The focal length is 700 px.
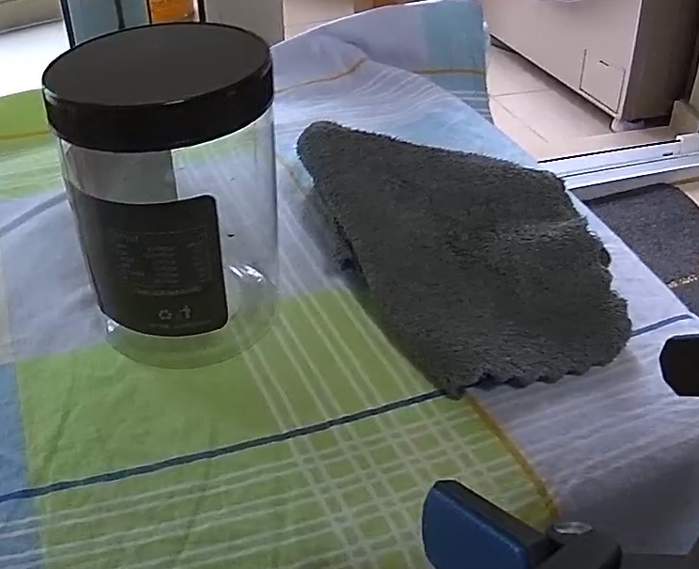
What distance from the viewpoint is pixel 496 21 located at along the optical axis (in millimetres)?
1729

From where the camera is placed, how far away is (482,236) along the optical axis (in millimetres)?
322

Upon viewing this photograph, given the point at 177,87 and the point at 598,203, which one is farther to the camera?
the point at 598,203

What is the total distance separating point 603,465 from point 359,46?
0.361m

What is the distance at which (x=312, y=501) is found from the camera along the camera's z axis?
0.769 ft

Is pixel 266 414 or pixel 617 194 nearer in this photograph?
pixel 266 414

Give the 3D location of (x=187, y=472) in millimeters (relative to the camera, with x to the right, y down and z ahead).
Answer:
(-57, 68, 242)

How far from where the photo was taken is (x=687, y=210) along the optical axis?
45.72 inches

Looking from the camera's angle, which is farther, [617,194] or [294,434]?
[617,194]

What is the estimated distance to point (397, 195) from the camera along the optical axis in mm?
320

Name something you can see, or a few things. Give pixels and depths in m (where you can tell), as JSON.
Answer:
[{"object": "clear jar", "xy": [165, 207]}, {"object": "checked cloth", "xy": [161, 444], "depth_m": 0.251}, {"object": "folded grey towel", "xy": [463, 245], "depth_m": 0.319}]

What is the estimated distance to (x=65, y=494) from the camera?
0.229m

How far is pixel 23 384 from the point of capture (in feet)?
0.883

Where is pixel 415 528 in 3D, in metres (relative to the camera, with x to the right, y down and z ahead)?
(0.024, 0.081, 0.227)

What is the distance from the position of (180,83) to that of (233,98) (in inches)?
0.72

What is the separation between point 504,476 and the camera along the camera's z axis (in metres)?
0.244

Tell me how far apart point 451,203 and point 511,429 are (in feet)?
0.369

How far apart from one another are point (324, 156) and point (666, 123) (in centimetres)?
136.2
